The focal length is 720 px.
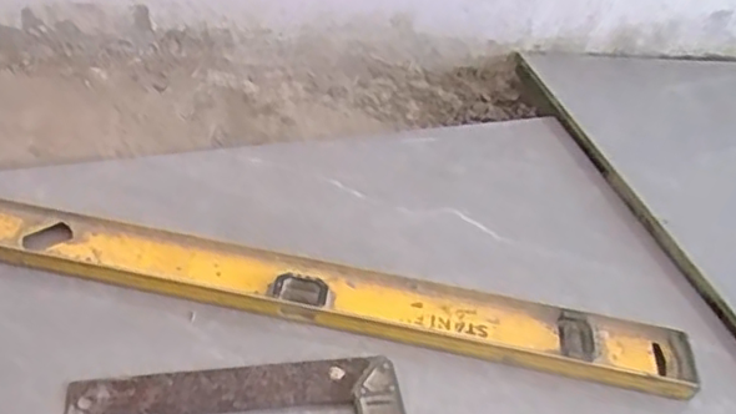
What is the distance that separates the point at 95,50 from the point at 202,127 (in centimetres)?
17.4

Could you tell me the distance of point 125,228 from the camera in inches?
23.67

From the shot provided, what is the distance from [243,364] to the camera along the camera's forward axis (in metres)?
0.550

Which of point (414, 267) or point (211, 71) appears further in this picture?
point (211, 71)

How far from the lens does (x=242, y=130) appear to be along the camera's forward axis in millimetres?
771

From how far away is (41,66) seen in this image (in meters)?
0.776

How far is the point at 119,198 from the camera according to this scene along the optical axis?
65.7 cm

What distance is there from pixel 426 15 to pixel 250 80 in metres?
0.237

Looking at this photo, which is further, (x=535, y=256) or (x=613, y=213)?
(x=613, y=213)

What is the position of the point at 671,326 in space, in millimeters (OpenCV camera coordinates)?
(247, 97, 628)

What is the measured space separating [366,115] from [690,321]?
0.388m

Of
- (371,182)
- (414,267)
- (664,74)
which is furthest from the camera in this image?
(664,74)

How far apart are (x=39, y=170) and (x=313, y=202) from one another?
267 millimetres

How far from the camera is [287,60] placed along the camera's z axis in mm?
851

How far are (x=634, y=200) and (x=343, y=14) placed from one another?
1.238ft

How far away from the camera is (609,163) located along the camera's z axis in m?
0.793

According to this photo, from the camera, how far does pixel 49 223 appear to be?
593 millimetres

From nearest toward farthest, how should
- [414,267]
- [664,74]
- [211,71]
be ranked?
[414,267] < [211,71] < [664,74]

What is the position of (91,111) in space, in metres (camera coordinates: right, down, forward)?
(-0.297, -0.103, 0.743)

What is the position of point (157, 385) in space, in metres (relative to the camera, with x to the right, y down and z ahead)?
(-0.153, 0.130, 0.515)

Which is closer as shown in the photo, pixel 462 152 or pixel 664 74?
pixel 462 152

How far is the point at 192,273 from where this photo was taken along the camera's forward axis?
1.929 feet

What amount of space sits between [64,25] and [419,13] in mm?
424
